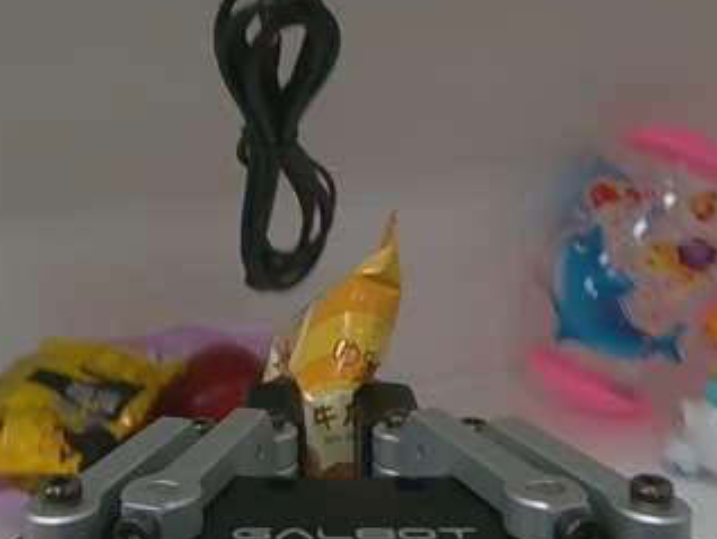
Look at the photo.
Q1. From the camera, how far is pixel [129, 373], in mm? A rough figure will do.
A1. 466

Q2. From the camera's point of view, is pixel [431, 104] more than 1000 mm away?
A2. no

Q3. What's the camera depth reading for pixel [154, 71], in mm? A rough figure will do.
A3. 530

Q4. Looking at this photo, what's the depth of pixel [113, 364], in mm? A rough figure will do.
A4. 471

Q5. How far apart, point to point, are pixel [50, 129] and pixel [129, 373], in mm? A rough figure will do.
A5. 170

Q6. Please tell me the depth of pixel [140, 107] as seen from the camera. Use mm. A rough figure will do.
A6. 536

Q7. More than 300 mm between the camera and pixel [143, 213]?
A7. yes

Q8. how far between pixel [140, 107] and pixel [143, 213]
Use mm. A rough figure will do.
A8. 69

